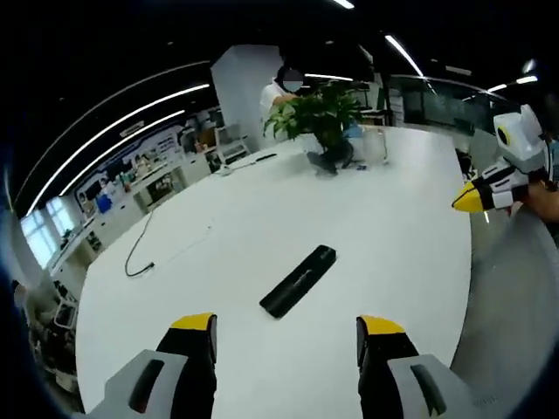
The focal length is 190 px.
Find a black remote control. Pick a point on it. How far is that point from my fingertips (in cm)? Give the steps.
Where the fingertips would meet: pixel (284, 293), depth ≈ 12.4 cm
Black remote control: pixel (298, 280), depth ≈ 27.6 cm
Ahead = object depth - fingertip depth = 27.6 - 12.4 = 15.2 cm
Right of the fingertips ≈ 1.8 cm
Down from the fingertips ≈ 3.9 cm
Distance = √(ahead² + right² + down²) = √(15.2² + 1.8² + 3.9²) = 15.8 cm
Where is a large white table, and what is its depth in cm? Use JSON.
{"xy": [393, 227], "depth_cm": 33.2}
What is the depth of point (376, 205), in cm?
40.2
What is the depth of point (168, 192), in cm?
308.8
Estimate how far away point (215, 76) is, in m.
2.242
